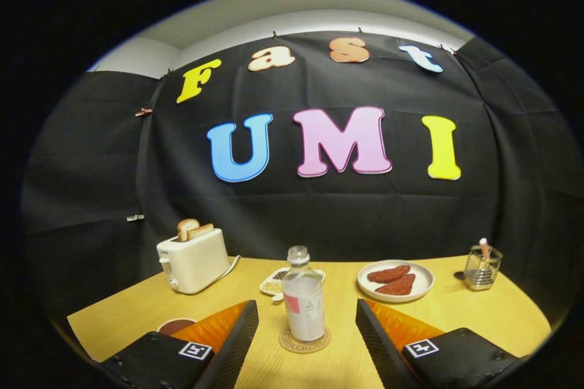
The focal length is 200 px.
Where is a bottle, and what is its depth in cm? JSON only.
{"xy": [304, 296], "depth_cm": 24.7}
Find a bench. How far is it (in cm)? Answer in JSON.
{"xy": [461, 311], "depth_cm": 29.5}
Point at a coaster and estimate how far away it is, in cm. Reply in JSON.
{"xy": [304, 341], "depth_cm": 26.4}
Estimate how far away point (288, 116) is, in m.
0.675
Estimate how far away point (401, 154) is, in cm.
63.3
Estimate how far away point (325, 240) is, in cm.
75.6
